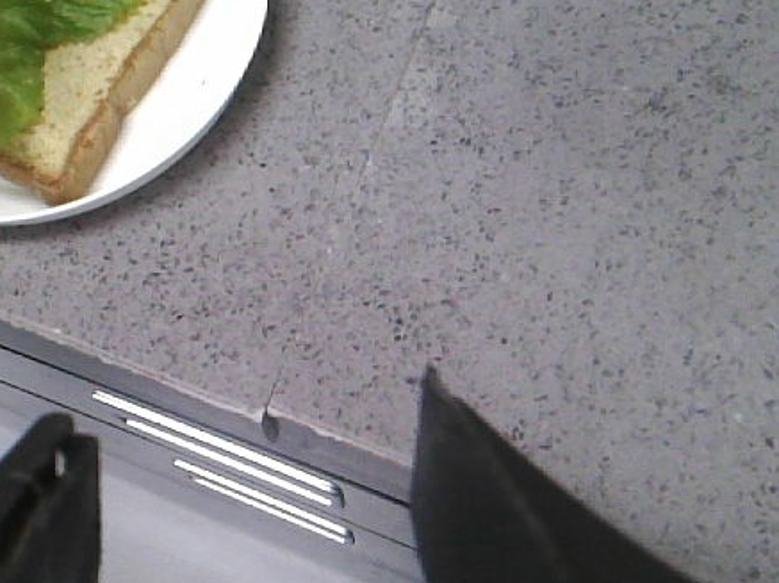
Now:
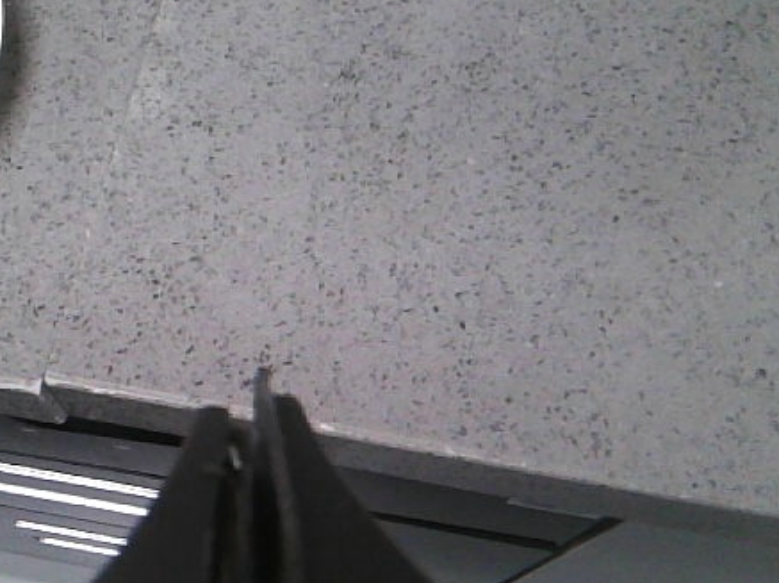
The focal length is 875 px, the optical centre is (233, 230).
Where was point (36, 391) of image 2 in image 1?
[257, 419]
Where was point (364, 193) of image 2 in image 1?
[662, 256]
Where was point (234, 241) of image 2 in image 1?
[495, 289]
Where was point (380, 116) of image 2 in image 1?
[693, 163]
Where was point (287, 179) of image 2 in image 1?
[568, 224]
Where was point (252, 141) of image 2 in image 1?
[529, 172]
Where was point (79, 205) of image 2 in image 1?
[323, 218]
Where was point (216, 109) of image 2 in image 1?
[490, 127]
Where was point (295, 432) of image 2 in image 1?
on the gripper
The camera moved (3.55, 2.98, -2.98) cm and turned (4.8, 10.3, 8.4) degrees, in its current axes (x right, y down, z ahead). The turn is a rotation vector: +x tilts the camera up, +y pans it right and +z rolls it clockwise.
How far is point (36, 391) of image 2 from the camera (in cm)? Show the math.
Match in image 1: (257, 419)
Lens distortion: small
With the camera's turn undone = (257, 419) rotated by (-4.8, -10.3, -8.4) degrees = (132, 505)
Disparity in y = 505 - 391 = 114 px
Pixels from centre = 505 - 230 = 275 px
Depth = (focal length * move down - pixels from centre * move ahead) / disparity = (875 * 2.98 - 275 * (-2.98)) / 114 = (2607.5 - (-819.5)) / 114 = 3427 / 114 = 30.1 cm
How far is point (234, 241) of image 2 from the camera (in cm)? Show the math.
Match in image 1: (495, 289)
Lens distortion: small
With the camera's turn undone = (495, 289) rotated by (-4.8, -10.3, -8.4) degrees = (343, 333)
Disparity in x = 343 - 234 = 109 px
Pixels from centre = 343 - 233 = 110 px
Depth = (focal length * move right - pixels from centre * move ahead) / disparity = (875 * 3.55 - 110 * (-2.98)) / 109 = (3106.25 - (-327.8)) / 109 = 3434.05 / 109 = 31.5 cm
